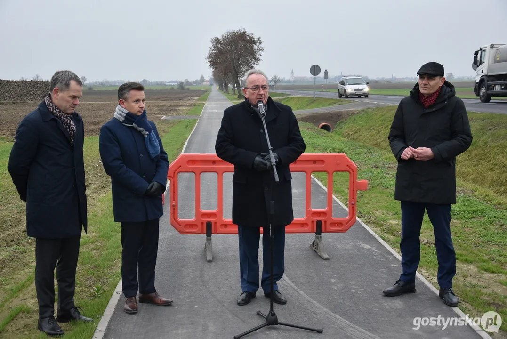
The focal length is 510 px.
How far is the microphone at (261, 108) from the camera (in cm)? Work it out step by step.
Edges: (259, 100), (263, 117)
Physical size parallel to the image plane ≈ 15.7 cm
Size in the image = √((263 - 259)² + (117 - 100)²) = 17 px
Depth = focal length · physical size / size in the image = 510 · 15.7 / 17 = 471.0 cm
